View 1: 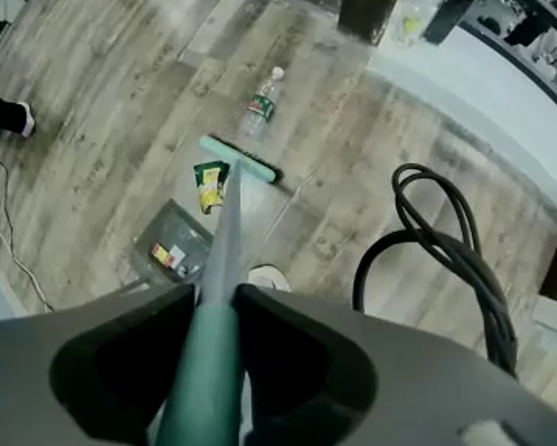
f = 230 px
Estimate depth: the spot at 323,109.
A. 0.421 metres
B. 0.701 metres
B
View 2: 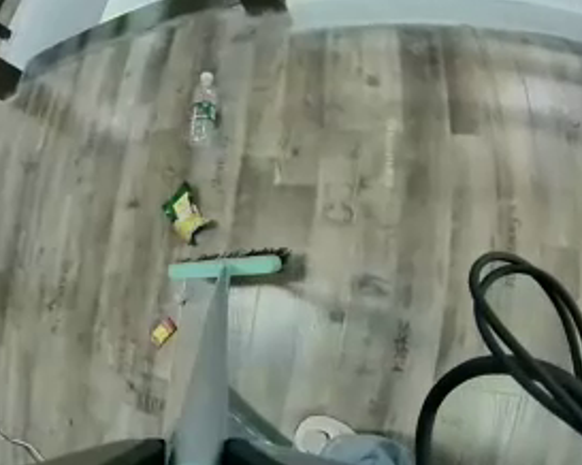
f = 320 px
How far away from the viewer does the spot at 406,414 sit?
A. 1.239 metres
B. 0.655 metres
B
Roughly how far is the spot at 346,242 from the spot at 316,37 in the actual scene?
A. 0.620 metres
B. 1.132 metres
A
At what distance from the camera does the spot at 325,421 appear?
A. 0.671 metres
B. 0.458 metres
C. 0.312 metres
A
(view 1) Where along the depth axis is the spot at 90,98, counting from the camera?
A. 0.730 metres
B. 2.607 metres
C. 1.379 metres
A
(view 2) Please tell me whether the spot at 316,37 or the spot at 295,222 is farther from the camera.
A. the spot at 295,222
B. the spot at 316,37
B
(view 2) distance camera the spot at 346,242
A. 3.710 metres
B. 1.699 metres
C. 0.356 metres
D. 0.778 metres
D
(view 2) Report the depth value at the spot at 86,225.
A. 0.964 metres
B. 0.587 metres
A
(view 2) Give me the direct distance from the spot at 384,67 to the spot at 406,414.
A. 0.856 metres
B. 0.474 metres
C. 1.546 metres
A
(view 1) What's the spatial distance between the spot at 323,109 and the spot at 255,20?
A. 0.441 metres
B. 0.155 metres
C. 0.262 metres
A
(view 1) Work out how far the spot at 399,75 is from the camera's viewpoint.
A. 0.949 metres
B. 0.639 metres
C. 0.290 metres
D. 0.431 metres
B
